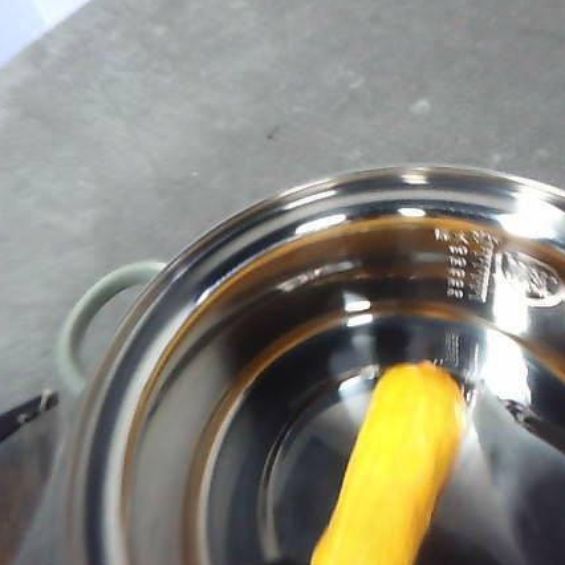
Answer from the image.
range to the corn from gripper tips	125 millimeters
